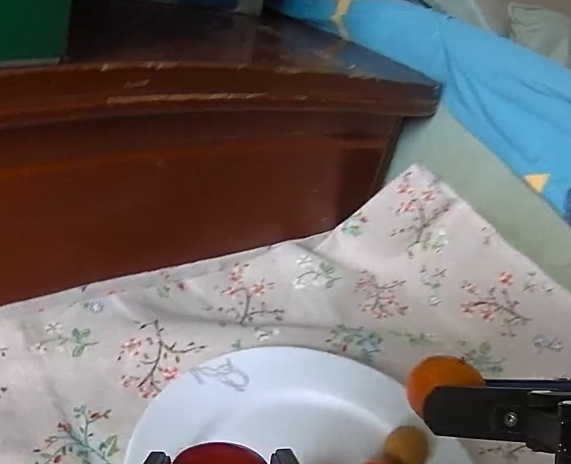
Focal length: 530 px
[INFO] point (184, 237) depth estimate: 37 centimetres
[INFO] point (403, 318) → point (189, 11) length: 33 centimetres
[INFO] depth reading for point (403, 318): 42 centimetres
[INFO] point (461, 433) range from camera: 17 centimetres
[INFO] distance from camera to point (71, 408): 26 centimetres
